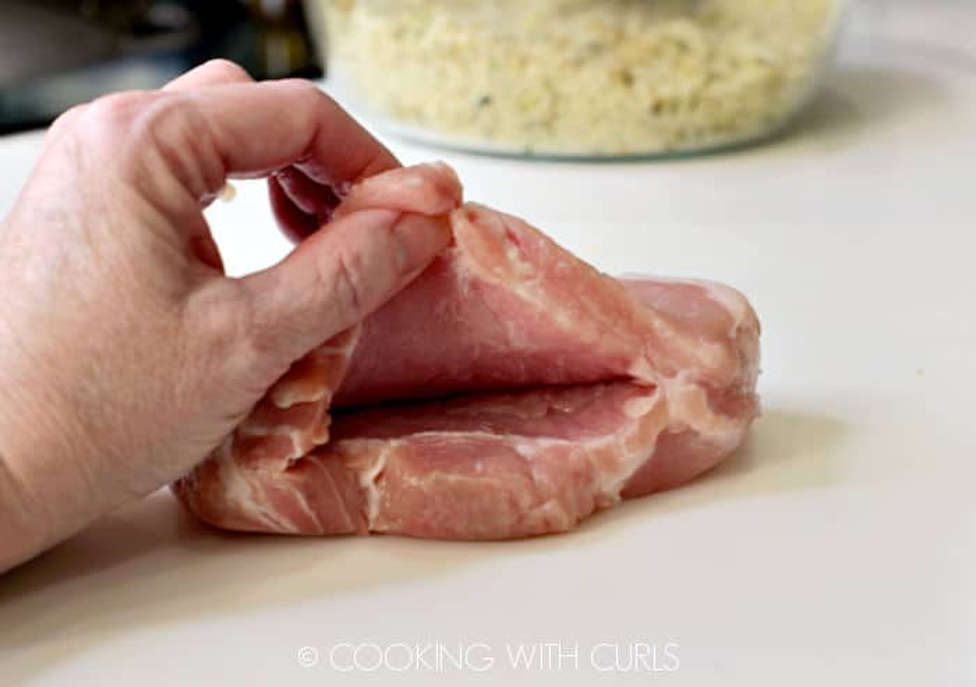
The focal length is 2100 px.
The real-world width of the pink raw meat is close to 0.085m.
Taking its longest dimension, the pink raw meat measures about 0.135m.
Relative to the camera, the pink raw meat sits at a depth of 0.489m.
